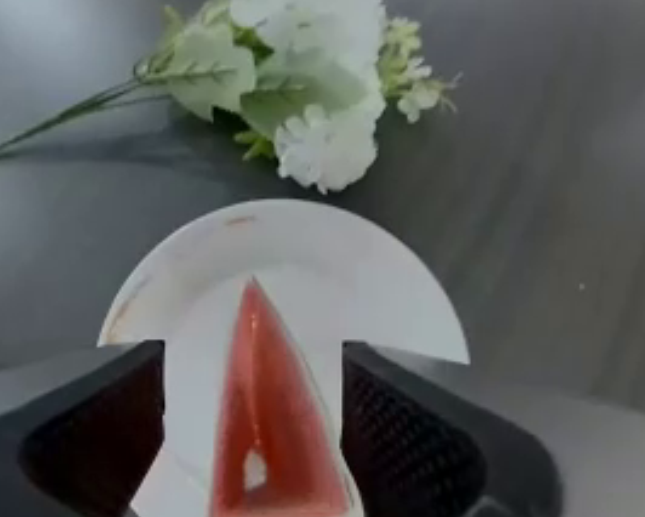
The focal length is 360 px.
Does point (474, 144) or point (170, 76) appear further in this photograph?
point (474, 144)

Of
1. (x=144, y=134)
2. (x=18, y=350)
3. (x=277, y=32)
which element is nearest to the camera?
(x=277, y=32)

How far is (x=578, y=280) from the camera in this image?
16.1cm

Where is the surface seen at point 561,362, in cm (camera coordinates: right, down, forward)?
(10.2, 4.8, 15.1)

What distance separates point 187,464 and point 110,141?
0.575ft

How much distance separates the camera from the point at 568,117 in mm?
187

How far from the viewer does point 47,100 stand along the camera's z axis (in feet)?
0.653

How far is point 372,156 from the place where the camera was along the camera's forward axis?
0.510ft

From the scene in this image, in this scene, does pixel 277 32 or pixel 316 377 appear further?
pixel 316 377

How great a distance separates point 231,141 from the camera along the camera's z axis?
183mm

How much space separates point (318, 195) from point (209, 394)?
0.101 m

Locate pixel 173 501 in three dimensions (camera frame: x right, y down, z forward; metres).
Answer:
(-0.054, 0.099, 0.131)

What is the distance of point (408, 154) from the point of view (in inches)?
7.12

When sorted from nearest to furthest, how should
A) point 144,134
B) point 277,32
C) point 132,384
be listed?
point 132,384 → point 277,32 → point 144,134

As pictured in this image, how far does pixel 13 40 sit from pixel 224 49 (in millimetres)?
286

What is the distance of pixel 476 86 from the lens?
193mm

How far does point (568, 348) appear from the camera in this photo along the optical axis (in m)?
0.153

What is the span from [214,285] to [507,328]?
0.413ft

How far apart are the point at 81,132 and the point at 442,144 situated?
21.6cm

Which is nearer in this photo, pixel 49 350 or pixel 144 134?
pixel 49 350

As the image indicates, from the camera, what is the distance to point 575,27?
208 mm

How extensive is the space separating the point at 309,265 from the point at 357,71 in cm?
8.2

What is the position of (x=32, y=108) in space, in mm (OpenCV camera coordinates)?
(-209, -101, 197)
